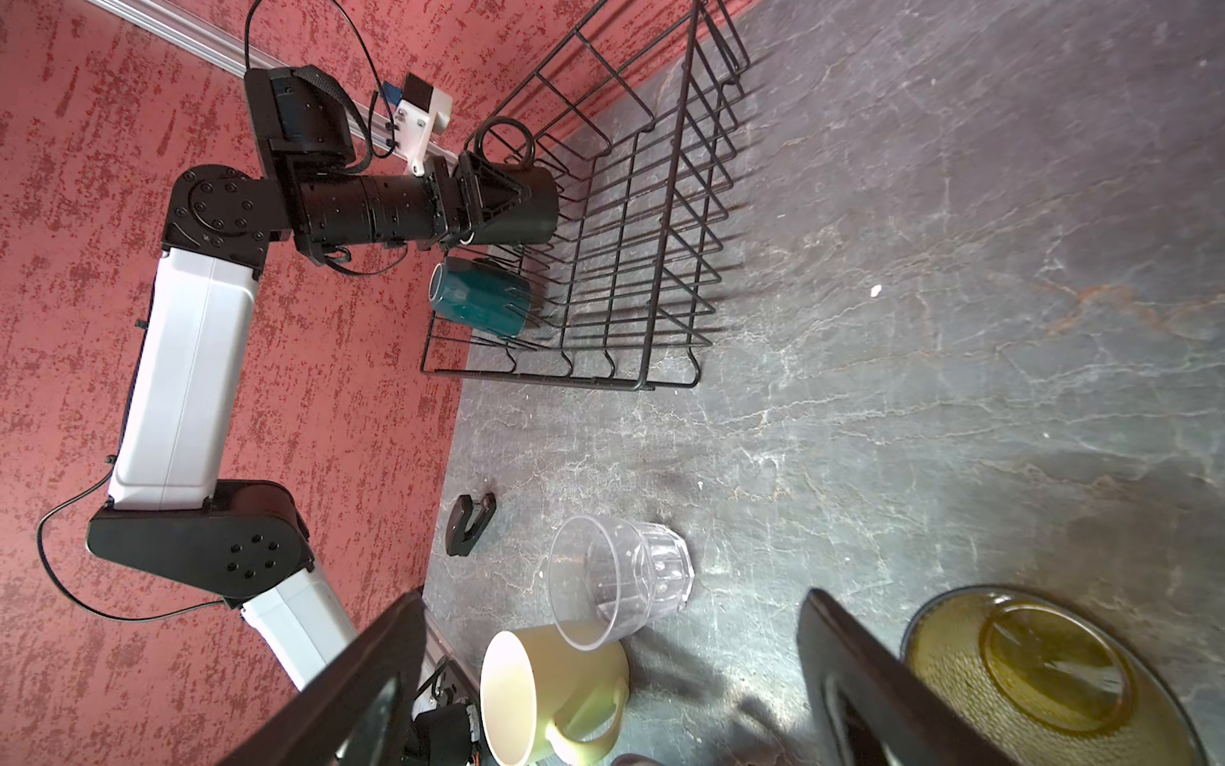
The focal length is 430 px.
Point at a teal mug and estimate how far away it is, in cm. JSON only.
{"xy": [480, 299], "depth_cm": 53.5}
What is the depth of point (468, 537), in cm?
61.8
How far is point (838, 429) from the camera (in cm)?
28.3
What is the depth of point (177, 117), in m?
0.584
